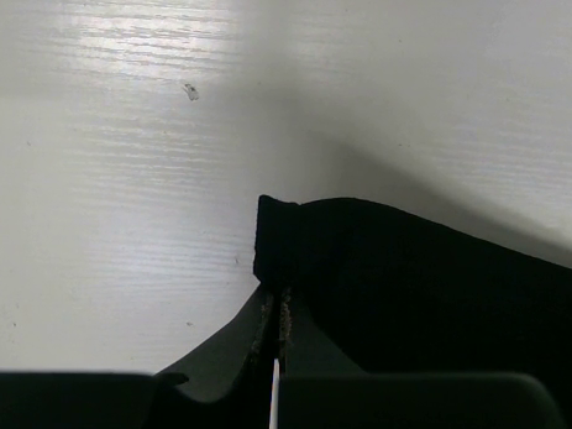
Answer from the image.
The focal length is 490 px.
How far does the camera sit from the spot at pixel [227, 98], in centimetres? Round it.
Its depth is about 21cm.
The spot at pixel [463, 348] nearer to the lens than the spot at pixel [239, 12]? True or false?
false
Is the spot at pixel [104, 78] less than 40cm away from where the picture was taken? True or false?
true
Pick the nearer of the spot at pixel [451, 229] and the spot at pixel [248, 378].
It's the spot at pixel [248, 378].
